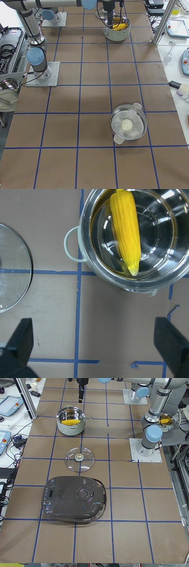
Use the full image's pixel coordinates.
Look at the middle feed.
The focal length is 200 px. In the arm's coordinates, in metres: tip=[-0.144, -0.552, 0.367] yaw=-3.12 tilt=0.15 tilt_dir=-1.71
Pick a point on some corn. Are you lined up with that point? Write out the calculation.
Corn: at (127, 235)
Going straight down, the gripper lands at: (83, 280)
Offset right in the image ≈ 0.090 m
Offset up in the image ≈ 0.099 m
Image right, in the arm's axes = (cos(yaw), sin(yaw)) = (cos(-3.12), sin(-3.12)) = (-1.000, -0.022)
Image up, in the arm's axes = (-sin(yaw), cos(yaw)) = (0.022, -1.000)
Move = offset right × image right + offset up × image up = 0.090 × (-1.000, -0.022) + 0.099 × (0.022, -1.000) = (-0.088, -0.101) m
Goal = tip + move = (-0.144, -0.552) + (-0.088, -0.101) = (-0.232, -0.653) m
Length of the move = √((-0.088)² + (-0.101)²) = 0.134 m
Lined up (within 0.02 m)? 0.134 ≥ 0.02, so no
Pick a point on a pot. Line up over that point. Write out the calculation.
Pot: at (83, 240)
Going straight down, the gripper lands at: (83, 280)
Offset right in the image ≈ 0.000 m
Offset up in the image ≈ 0.088 m
Image right, in the arm's axes = (cos(yaw), sin(yaw)) = (cos(-3.12), sin(-3.12)) = (-1.000, -0.022)
Image up, in the arm's axes = (-sin(yaw), cos(yaw)) = (0.022, -1.000)
Move = offset right × image right + offset up × image up = 0.000 × (-1.000, -0.022) + 0.088 × (0.022, -1.000) = (0.002, -0.088) m
Goal = tip + move = (-0.144, -0.552) + (0.002, -0.088) = (-0.142, -0.640) m
Length of the move = √(0.002² + (-0.088)²) = 0.088 m
Already lined up (within 0.02 m)? 0.088 ≥ 0.02, so no
